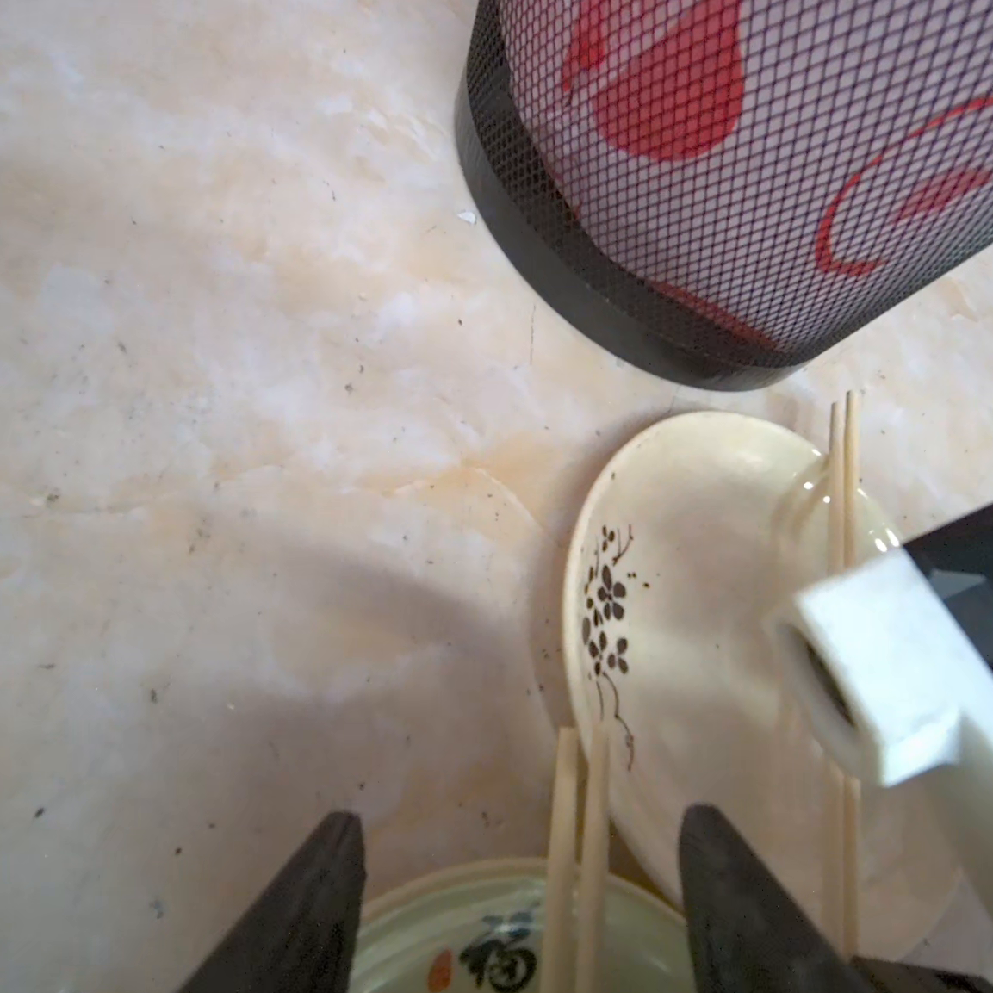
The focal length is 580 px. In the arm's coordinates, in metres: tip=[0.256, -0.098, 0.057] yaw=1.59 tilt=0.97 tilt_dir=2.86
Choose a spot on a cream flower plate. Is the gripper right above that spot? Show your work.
Cream flower plate: at (667, 582)
Spot straight below the gripper: (439, 829)
Gap right in the picture ≈ 0.066 m
Gap up in the picture ≈ 0.063 m
Picture right, in the arm's axes = (cos(yaw), sin(yaw)) = (cos(1.59), sin(1.59)) = (-0.019, 1.000)
Picture up, in the arm's axes = (-sin(yaw), cos(yaw)) = (-1.000, -0.019)
Move = gap right * picture right + gap up * picture up = 0.066 * (-0.019, 1.000) + 0.063 * (-1.000, -0.019) = (-0.064, 0.065) m
Target = tip + move = (0.256, -0.098) + (-0.064, 0.065) = (0.192, -0.033) m
Length of the move = sqrt((-0.064)^2 + 0.065^2) = 0.091 m
Lined up (within 0.02 m)? 0.091 >= 0.02, so no
